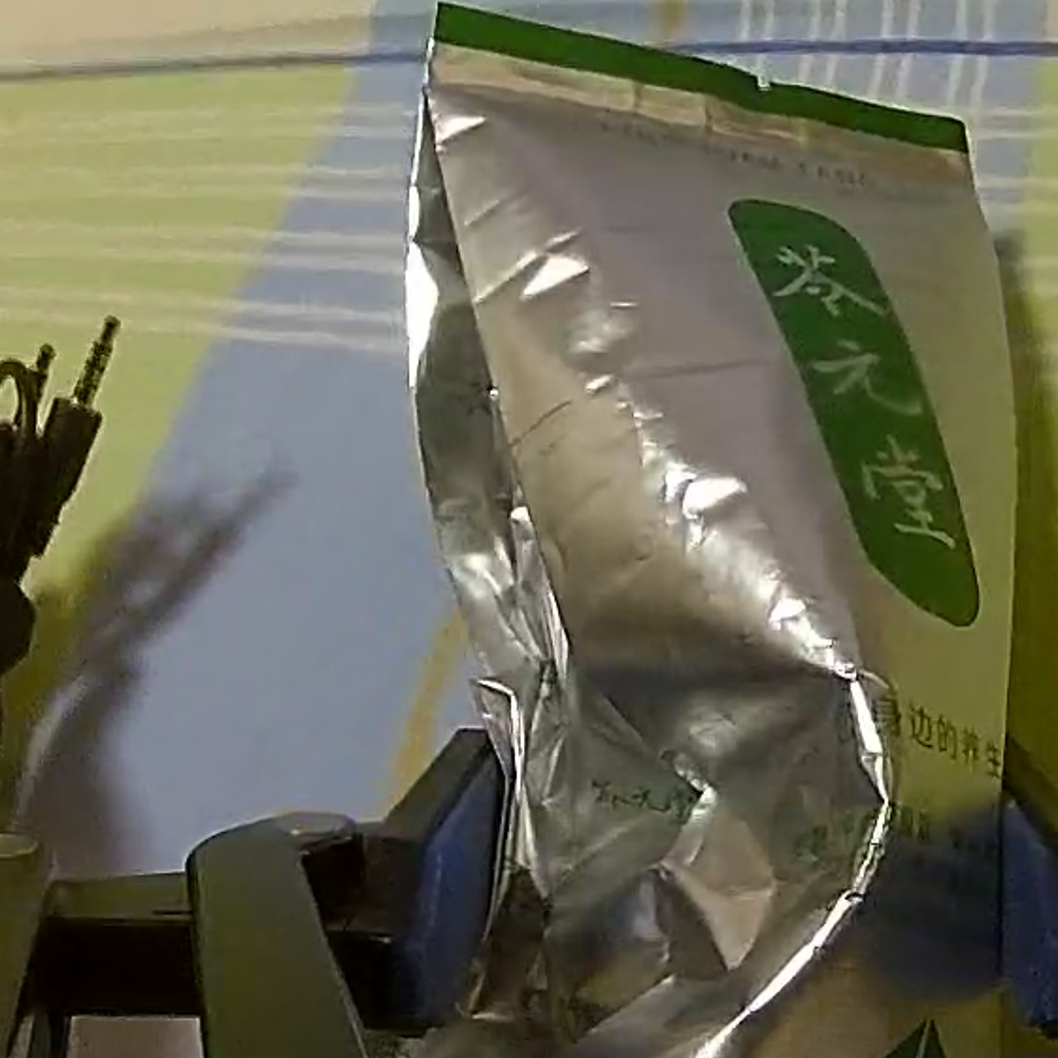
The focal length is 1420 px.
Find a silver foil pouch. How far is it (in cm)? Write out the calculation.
Position in the image: (710, 323)
Edges: (451, 577), (1009, 585)
Apparent size = √((1009 − 451)² + (585 − 577)²) = 558 px
Actual size ≈ 5.2 cm
Distance from the camera = focal length × actual size ÷ apparent size = 1420 × 5.2 ÷ 558 = 13.2 cm
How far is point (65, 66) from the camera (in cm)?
32.1
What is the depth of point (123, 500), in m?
0.240
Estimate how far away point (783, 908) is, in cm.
10.1
